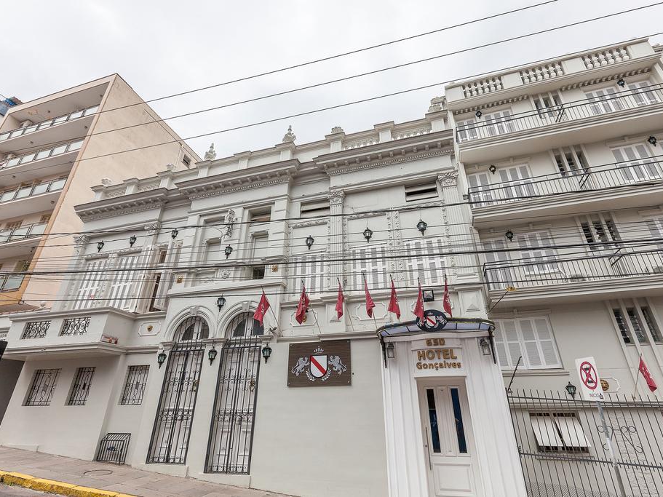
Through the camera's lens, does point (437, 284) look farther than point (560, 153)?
No

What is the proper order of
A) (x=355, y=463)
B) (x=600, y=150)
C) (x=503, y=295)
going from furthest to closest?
(x=600, y=150) → (x=503, y=295) → (x=355, y=463)

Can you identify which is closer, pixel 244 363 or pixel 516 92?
pixel 244 363

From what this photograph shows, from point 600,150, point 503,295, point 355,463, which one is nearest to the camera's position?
point 355,463

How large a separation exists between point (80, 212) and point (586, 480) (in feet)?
76.5

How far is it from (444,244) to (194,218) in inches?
427

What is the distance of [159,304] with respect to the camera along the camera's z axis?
14.0m

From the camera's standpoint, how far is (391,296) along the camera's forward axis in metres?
9.76

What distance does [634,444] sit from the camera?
872 cm

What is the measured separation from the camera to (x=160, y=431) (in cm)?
1117

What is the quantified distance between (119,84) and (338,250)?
886 inches

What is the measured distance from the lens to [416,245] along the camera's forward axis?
447 inches

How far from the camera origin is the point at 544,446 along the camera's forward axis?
9055mm

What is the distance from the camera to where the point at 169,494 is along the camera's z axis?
27.0 feet

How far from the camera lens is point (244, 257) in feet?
43.7

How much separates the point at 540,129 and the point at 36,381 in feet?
75.2

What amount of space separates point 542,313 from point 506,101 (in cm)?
934

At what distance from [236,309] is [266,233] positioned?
3.39 m

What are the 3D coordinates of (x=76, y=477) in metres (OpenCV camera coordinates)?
(-7.05, 6.33, 9.07)

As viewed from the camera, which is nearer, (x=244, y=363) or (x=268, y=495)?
(x=268, y=495)

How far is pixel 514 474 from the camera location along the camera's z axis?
7639mm

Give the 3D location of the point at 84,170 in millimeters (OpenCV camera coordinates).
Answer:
(-15240, -4816, 20295)

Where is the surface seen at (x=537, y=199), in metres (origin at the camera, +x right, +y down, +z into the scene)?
(7.40, -1.75, 11.57)
